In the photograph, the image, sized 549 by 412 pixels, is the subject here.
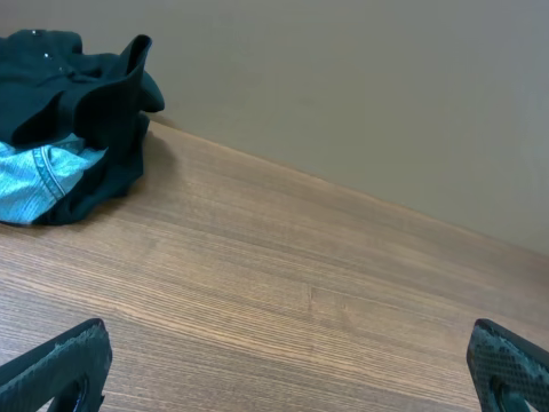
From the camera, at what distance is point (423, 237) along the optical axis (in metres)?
0.580

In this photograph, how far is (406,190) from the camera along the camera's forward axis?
63.5cm

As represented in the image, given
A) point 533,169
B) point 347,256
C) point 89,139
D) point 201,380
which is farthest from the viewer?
point 533,169

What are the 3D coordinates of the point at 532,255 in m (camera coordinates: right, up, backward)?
(0.486, -0.094, -0.670)

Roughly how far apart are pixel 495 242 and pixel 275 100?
48.1 centimetres

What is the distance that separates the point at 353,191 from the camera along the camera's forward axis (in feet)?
2.098

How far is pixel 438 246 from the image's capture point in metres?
0.570

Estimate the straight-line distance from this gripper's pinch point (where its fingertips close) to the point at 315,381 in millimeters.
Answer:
228

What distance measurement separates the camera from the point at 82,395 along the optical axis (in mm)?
86

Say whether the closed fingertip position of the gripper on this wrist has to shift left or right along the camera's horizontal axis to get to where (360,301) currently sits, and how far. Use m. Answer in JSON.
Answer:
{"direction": "right", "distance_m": 0.090}

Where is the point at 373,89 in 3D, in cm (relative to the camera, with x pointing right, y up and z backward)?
(14.9, 17.4, -54.9)

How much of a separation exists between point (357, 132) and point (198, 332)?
410mm

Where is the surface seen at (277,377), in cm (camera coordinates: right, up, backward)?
(0.3, -13.3, -28.7)

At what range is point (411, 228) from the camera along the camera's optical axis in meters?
0.592

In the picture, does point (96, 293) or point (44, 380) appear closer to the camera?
point (44, 380)

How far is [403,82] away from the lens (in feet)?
1.771

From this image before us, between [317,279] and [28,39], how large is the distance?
422 millimetres

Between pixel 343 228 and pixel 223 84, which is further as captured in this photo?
pixel 223 84

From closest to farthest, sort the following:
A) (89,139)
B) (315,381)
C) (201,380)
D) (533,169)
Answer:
(201,380), (315,381), (89,139), (533,169)

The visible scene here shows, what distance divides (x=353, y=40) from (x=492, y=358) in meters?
0.514

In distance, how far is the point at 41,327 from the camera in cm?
26.1

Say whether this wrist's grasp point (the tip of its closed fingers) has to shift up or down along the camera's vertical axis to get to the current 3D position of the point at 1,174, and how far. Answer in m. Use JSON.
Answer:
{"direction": "up", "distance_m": 0.059}

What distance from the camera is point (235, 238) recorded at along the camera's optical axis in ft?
1.366

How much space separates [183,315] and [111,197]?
17.1cm

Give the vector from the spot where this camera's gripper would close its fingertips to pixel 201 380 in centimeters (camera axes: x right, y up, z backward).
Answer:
(-5.5, -9.1, -17.1)
